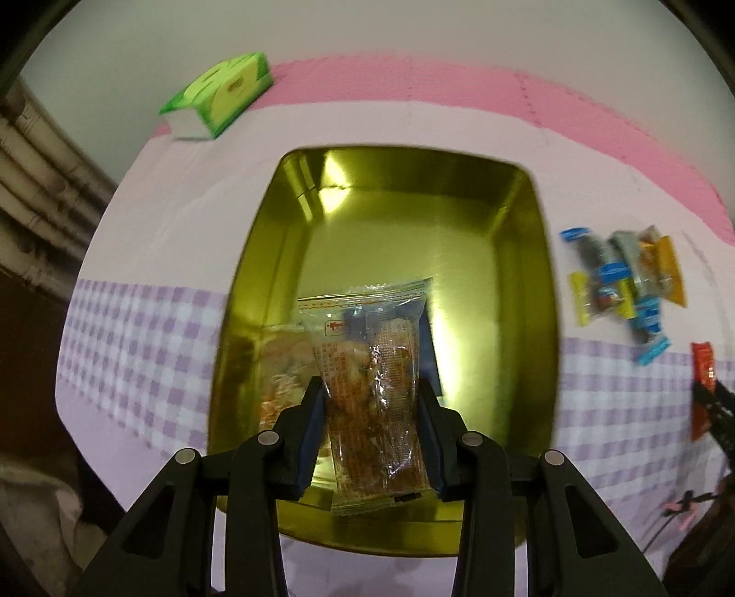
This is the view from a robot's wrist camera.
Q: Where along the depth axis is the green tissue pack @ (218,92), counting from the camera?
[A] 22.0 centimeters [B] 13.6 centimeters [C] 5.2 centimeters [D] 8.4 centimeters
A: A
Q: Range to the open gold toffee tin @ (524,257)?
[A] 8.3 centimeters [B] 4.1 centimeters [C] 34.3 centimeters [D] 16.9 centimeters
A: D
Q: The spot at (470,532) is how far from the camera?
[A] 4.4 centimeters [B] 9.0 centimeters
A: A
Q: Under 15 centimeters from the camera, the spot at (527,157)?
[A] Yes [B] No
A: B
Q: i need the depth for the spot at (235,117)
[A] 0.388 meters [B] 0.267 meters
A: B
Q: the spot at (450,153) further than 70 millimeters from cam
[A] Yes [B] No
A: A
